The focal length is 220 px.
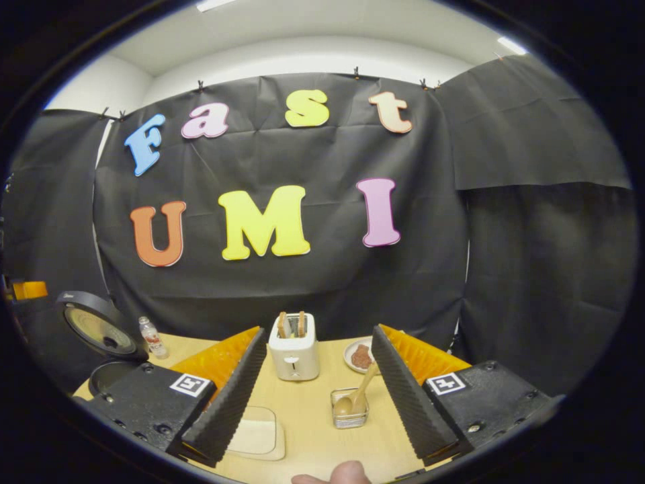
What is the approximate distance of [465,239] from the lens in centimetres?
86.4

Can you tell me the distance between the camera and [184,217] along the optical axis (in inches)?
29.53

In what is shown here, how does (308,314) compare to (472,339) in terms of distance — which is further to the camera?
(472,339)

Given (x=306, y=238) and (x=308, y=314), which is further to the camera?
(x=306, y=238)

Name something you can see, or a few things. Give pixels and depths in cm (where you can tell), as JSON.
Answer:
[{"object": "chopstick holder", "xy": [349, 409]}, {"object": "small bottle", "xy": [154, 337], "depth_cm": 47.8}, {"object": "small plate", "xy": [347, 359], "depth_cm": 58.9}, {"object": "pale shallow tray", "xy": [256, 433]}, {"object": "toaster", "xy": [293, 349], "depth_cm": 48.5}, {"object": "rice cooker", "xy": [107, 349]}]

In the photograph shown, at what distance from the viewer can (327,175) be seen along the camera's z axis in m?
0.85

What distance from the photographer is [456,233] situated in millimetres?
870

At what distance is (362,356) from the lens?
596 millimetres

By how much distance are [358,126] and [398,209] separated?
46.8 cm

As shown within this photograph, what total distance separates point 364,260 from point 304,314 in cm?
35.7

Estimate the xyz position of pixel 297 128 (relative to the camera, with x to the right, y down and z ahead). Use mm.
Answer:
(-103, -565, 817)

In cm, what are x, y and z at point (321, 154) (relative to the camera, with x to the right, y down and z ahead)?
(-0.2, -42.1, 84.5)

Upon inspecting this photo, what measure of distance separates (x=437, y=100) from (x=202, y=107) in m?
1.25

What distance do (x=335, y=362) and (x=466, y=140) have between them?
1159 mm

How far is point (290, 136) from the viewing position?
31.99 inches

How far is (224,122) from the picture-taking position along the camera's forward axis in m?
0.74

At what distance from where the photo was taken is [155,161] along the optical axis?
0.68 m
